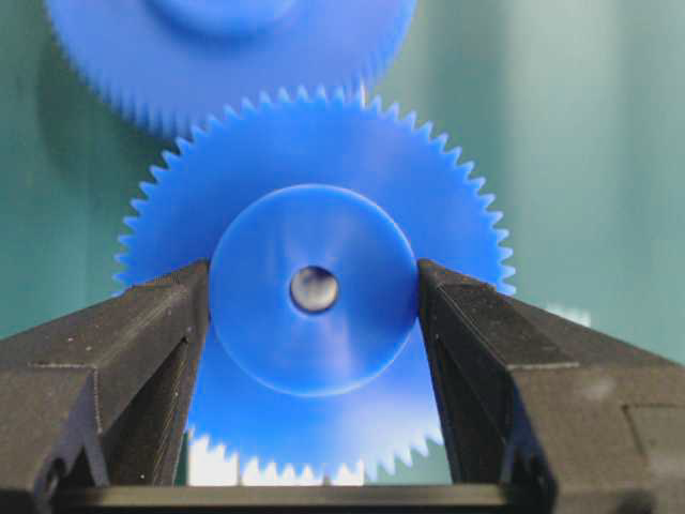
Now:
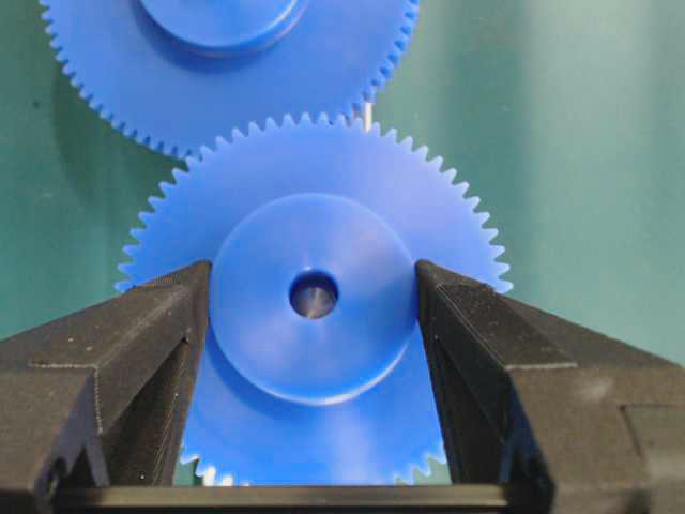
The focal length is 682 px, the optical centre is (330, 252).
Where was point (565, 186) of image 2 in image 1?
[619, 157]
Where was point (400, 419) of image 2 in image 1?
hidden
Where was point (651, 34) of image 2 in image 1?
out of view
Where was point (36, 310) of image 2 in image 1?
[84, 255]
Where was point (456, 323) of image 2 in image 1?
on the gripper
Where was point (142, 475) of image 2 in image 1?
on the gripper
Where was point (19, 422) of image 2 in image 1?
on the gripper
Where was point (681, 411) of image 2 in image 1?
on the gripper
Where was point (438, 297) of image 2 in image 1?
on the gripper
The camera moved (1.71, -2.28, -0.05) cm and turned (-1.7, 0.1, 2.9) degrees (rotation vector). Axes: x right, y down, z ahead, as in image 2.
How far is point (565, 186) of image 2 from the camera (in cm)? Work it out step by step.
Same point in image 1: (619, 157)
Lens distortion: small
Corrected for the turn = (619, 157) rotated by (1.7, -0.1, -2.9) degrees = (613, 122)
Shift in y = 122 − 186 = -64 px
Pixels from centre = 122 − 252 = -130 px
Depth = (focal length × move down − pixels from centre × move ahead) ÷ shift = (682 × (-2.28) − (-130) × (-0.05)) ÷ (-64) = (-1554.96 − 6.5) ÷ (-64) = -1561.46 ÷ (-64) = 24.4 cm
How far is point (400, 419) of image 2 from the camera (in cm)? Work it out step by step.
Same point in image 1: hidden, so can't triangulate
Depth by eye ≈ 16.6 cm
